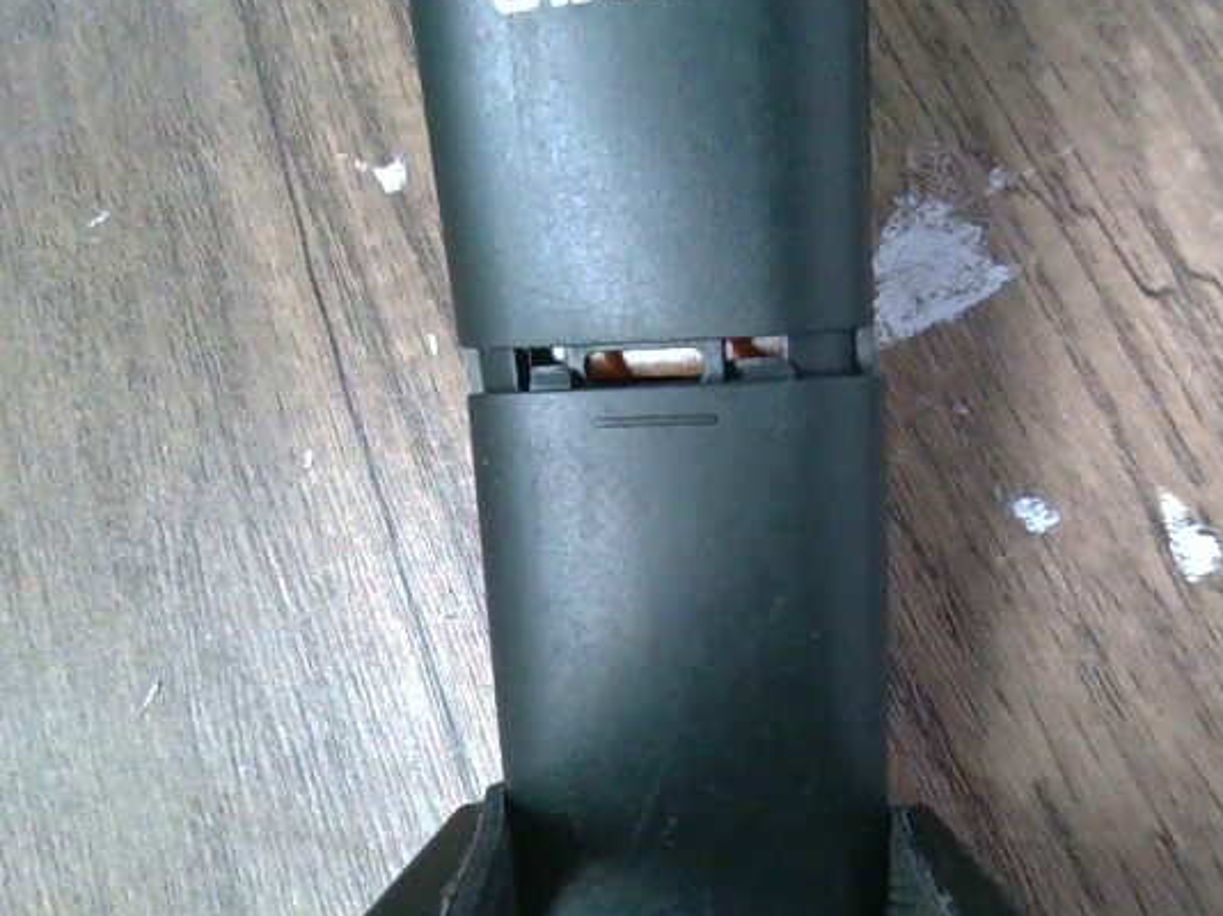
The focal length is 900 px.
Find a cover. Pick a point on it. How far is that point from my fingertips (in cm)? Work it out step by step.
Where the fingertips would meet: pixel (743, 860), depth ≈ 9.5 cm
Cover: pixel (679, 745), depth ≈ 8.4 cm
Forward = object depth − fingertip depth = 8.4 − 9.5 = -1.1 cm
Right of the fingertips ≈ -0.6 cm
Down from the fingertips ≈ -1.5 cm
Total distance = √(forward² + right² + down²) = √((-1.1)² + (-0.6)² + (-1.5)²) = 2.0 cm
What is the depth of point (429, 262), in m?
0.126
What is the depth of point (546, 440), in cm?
8.2
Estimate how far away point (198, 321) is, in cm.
13.5
